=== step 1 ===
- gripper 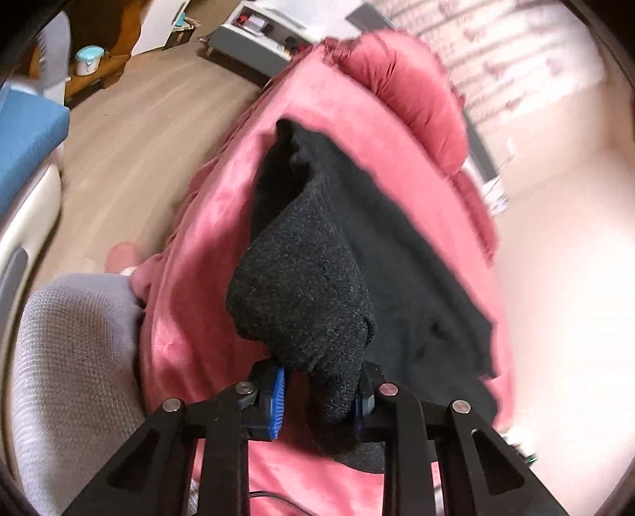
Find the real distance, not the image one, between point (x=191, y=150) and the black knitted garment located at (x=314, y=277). roughly 85.9 cm
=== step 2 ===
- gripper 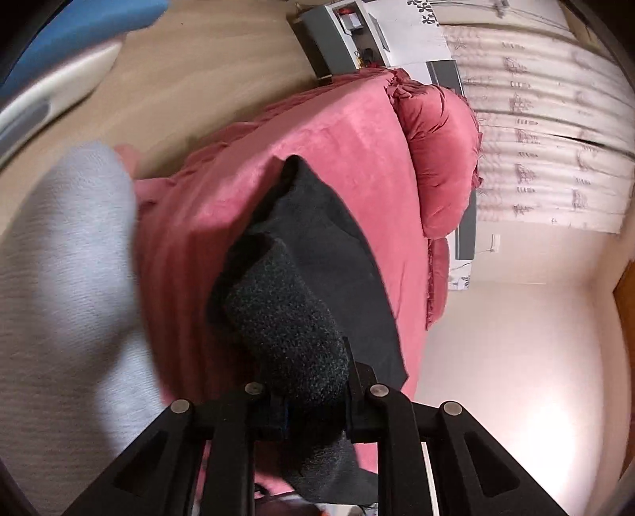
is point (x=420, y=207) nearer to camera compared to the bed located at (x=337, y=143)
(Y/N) N
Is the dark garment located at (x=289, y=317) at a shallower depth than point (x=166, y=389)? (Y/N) Y
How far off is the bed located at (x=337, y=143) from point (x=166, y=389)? I'd say 38.6 cm.
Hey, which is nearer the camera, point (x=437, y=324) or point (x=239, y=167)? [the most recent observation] Point (x=239, y=167) is the nearer one.
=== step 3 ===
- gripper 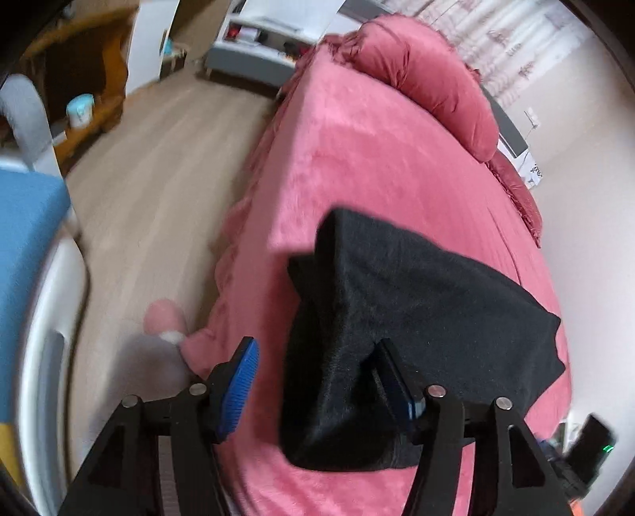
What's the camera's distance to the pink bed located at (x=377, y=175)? The pink bed located at (x=377, y=175) sits about 28.5 cm away.
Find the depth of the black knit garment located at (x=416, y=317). Looks like 17.1 cm.
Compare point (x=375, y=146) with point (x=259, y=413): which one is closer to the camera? That would be point (x=259, y=413).
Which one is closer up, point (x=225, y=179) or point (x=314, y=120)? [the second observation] Point (x=225, y=179) is closer.
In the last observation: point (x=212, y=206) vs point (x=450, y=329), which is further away Point (x=212, y=206) is further.
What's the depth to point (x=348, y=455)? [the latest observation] Depth: 9.6 cm.
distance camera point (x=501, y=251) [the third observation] Depth: 42.6 cm.
